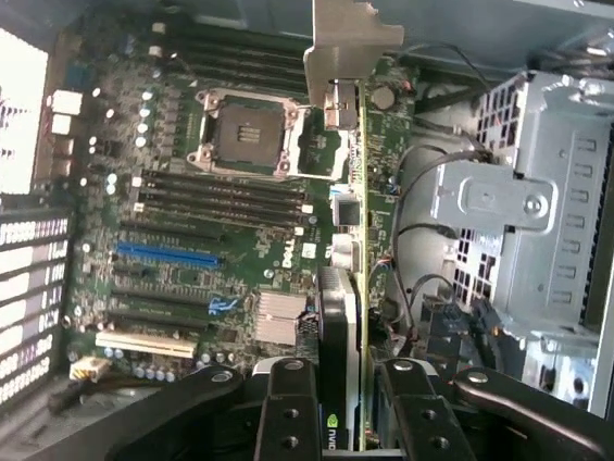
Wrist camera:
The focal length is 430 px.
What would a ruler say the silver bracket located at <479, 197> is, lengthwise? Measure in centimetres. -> 8.6
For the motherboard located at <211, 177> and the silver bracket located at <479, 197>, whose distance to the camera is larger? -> motherboard
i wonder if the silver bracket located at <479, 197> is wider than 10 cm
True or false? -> False
